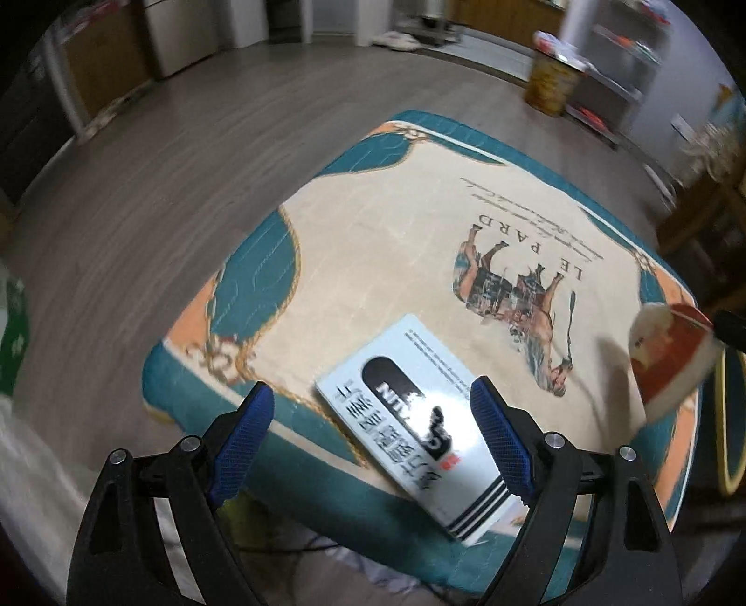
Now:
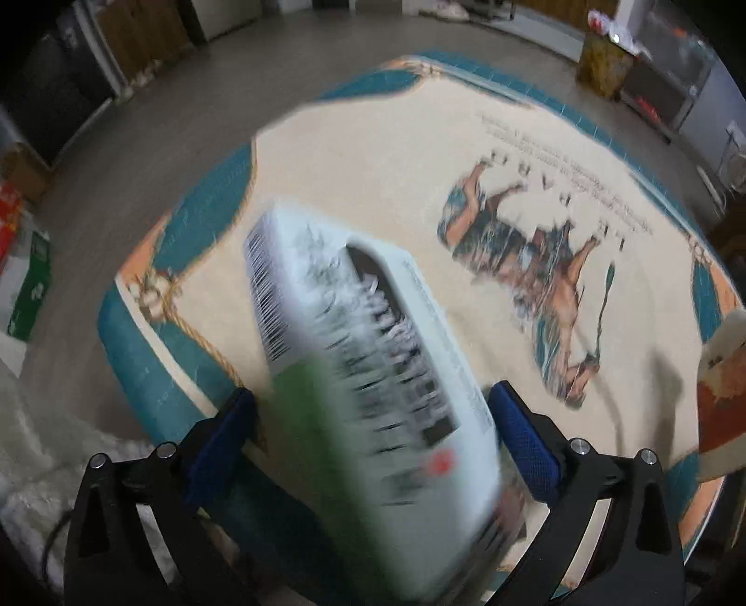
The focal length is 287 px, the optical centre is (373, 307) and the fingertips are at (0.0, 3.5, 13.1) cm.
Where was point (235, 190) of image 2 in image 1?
[282, 260]
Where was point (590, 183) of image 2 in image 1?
[553, 228]
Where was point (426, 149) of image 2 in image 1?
[431, 218]
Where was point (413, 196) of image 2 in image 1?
[431, 262]
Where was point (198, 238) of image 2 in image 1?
[258, 306]
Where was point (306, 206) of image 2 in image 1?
[353, 275]
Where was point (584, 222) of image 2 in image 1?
[551, 262]
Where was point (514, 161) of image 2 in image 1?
[496, 220]
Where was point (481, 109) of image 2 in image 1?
[464, 172]
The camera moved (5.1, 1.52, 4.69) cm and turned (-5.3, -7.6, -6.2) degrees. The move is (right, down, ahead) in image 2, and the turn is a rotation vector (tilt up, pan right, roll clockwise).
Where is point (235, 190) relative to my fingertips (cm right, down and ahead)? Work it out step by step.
Same point in image 1: (282, 260)
Lens distortion: too large to triangulate
Estimated depth: about 15.3 cm
Right of the camera: about -8.6 cm
Down from the camera: about -7.3 cm
Offset = (right, down, depth) - fingertips = (-8.6, -7.3, 15.3) - (0.0, 3.5, 13.1) = (-8.6, -10.8, 2.2) cm
If I closed now, would that point be between the fingertips? no
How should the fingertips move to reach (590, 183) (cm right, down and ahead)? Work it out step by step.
Same point in image 1: (553, 228)
Lens distortion: too large to triangulate
Estimated depth: about 15.2 cm
Right of the camera: about 16.0 cm
Down from the camera: about -9.2 cm
Offset = (right, down, depth) - fingertips = (16.0, -9.2, 15.2) - (0.0, 3.5, 13.1) = (16.0, -12.7, 2.1) cm
If I closed now, would that point be between the fingertips? no
